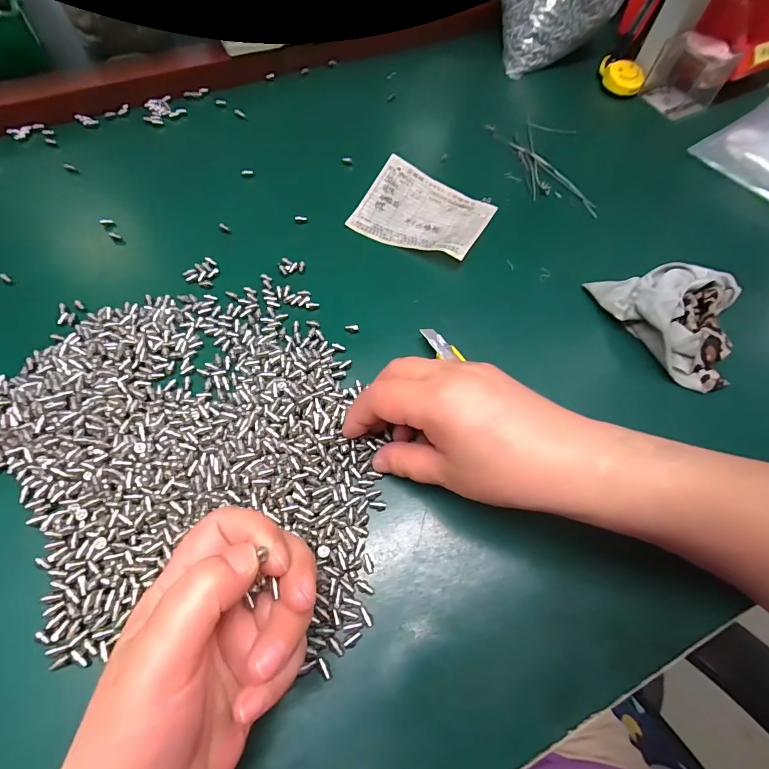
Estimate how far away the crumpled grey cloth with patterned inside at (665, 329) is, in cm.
31.0
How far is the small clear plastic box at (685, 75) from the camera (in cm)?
44.7
